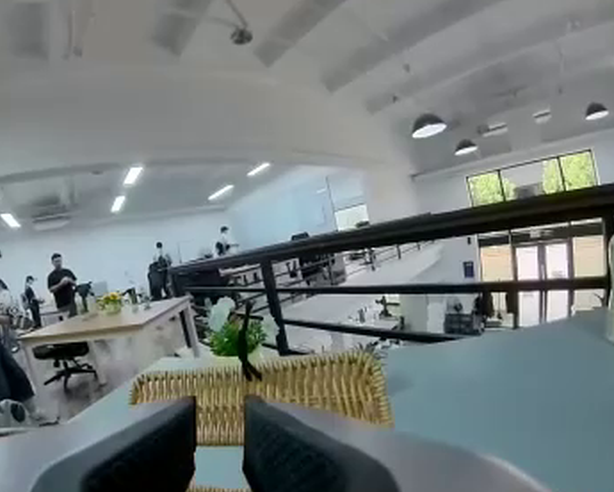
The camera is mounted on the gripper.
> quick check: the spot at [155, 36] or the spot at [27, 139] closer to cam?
That's the spot at [27, 139].
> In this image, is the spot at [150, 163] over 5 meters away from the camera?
nope
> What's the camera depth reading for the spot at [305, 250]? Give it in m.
Its depth is about 1.25 meters.
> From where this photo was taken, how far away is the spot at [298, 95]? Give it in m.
Somewhere near 4.15 meters.
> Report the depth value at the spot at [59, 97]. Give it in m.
The spot at [59, 97] sits about 1.71 meters away.
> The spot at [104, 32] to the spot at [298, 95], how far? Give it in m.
It comes to 2.96 meters.
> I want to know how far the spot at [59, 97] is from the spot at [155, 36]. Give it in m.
They're about 1.28 meters apart.
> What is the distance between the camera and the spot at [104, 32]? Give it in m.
Approximately 1.80 meters.
